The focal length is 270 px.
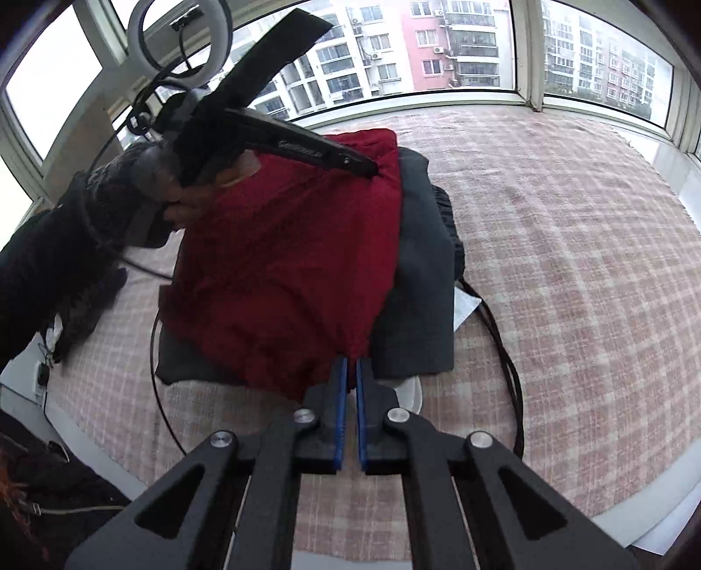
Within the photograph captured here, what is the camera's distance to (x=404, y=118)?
17.71 inches

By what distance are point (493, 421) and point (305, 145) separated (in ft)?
0.786

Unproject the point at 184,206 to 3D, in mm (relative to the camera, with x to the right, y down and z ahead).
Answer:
(-125, -64, 167)

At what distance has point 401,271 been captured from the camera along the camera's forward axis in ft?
0.473

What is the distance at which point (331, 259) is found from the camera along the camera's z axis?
0.516 ft

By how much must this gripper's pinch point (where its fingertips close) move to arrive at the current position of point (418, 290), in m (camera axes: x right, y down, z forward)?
(0.035, -0.037, 0.011)

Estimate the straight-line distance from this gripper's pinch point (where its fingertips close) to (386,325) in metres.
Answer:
0.028

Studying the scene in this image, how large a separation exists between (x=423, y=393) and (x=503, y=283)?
0.421 ft

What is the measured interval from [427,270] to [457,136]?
0.368 meters

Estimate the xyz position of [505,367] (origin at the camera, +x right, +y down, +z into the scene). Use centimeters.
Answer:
(12.7, 6.2, 18.8)

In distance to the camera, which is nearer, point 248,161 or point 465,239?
point 248,161

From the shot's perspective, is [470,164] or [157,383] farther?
[470,164]

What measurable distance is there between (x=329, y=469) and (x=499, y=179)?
1.214 feet

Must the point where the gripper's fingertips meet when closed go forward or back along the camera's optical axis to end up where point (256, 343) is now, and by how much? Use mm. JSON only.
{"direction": "forward", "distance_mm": 22}

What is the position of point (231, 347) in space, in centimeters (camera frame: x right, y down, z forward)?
(-7.5, 3.5, 15.6)

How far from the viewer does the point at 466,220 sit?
279 millimetres

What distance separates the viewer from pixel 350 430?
0.650ft

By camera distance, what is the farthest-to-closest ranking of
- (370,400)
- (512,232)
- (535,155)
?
(535,155)
(512,232)
(370,400)

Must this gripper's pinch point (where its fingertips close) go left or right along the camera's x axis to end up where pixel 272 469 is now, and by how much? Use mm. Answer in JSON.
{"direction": "left", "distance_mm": 21}

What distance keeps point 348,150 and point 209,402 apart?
0.278 meters

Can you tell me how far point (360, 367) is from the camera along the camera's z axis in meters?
0.112

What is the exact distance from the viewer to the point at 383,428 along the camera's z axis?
0.077 m

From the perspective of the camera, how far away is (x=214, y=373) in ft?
0.538

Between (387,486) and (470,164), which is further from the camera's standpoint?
(470,164)

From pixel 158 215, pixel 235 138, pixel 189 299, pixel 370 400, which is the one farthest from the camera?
pixel 189 299

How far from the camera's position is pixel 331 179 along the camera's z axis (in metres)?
0.200

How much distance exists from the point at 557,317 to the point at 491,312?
0.069m
